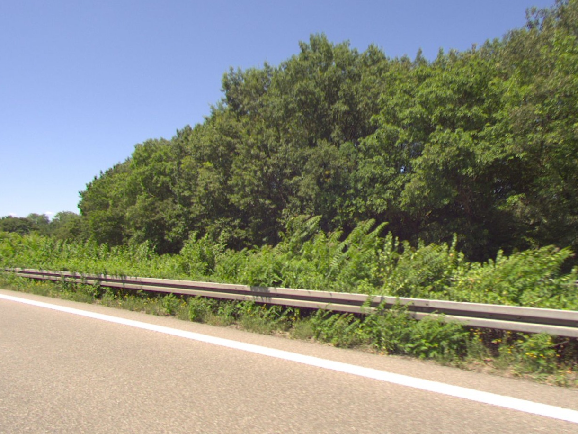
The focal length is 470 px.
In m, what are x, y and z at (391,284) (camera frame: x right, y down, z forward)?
(1.66, 1.05, 7.54)

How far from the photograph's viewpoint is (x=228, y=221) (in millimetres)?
48683

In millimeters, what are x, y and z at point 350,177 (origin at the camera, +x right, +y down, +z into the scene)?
(4497, -2801, 34549)

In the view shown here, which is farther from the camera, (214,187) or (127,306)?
(214,187)

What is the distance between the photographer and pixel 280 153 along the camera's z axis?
43.1 meters

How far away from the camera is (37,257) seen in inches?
748

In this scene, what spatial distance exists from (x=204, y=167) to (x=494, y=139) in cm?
3297

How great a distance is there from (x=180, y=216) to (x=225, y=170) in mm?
15025

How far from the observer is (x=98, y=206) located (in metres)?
80.3

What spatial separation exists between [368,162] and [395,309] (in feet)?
87.0

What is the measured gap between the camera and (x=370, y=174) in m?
32.8

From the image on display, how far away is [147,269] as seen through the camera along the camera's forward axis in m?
12.3

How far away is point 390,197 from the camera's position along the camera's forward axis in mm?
31653

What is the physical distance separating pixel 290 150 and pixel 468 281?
36.4 meters

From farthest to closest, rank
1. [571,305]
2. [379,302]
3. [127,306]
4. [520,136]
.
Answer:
1. [520,136]
2. [127,306]
3. [379,302]
4. [571,305]

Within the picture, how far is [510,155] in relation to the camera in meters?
28.4

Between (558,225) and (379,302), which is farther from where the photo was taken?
(558,225)

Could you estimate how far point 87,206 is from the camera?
80.7 meters

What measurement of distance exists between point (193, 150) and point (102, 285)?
42357mm

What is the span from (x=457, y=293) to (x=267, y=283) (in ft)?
12.0

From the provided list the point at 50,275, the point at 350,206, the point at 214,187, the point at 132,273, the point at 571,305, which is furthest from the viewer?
the point at 214,187

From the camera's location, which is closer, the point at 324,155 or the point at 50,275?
the point at 50,275

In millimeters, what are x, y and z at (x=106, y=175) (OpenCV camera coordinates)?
(-30830, -6852, 81842)
